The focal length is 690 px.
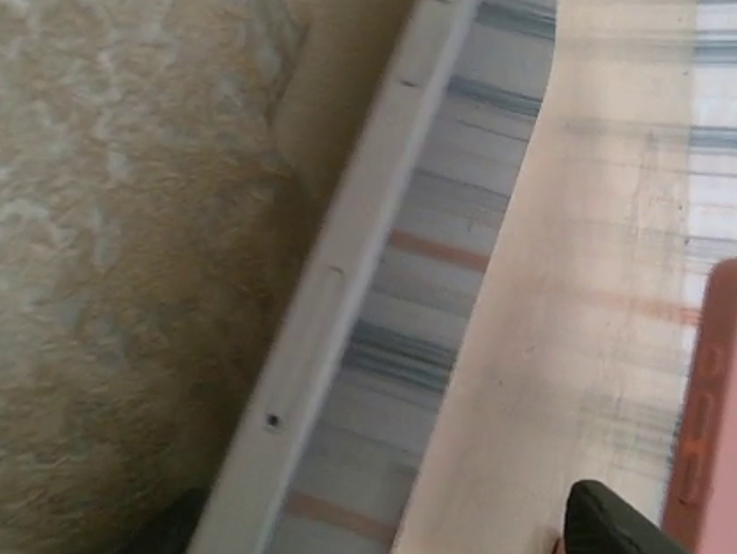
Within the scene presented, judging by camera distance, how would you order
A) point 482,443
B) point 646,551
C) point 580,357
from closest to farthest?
1. point 646,551
2. point 482,443
3. point 580,357

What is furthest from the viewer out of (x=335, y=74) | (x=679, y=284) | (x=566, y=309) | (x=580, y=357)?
(x=679, y=284)

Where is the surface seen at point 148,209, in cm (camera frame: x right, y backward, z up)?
(-2.5, -8.0, 0.8)

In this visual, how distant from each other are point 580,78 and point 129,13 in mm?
187

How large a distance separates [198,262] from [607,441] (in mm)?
385

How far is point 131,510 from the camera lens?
86 mm

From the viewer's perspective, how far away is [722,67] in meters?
0.465

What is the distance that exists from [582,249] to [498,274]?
0.319 ft

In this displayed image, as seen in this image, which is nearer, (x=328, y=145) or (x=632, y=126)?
(x=328, y=145)

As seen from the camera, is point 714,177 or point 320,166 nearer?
point 320,166

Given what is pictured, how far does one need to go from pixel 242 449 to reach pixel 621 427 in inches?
16.90

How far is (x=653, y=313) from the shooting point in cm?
50.3

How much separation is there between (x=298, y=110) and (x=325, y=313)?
0.118 feet

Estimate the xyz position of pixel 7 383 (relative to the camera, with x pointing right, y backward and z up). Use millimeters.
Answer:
(-36, -68, -11)

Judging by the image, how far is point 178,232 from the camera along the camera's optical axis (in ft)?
0.276

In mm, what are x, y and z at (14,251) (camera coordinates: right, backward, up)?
(-34, -66, 2)

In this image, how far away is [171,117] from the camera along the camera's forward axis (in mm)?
80

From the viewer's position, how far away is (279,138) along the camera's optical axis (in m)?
0.098

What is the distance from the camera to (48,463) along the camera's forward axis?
0.241 feet

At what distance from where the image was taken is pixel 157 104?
78mm

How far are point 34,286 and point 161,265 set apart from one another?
0.017 meters

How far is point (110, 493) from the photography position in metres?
0.082

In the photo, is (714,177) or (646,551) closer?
(646,551)
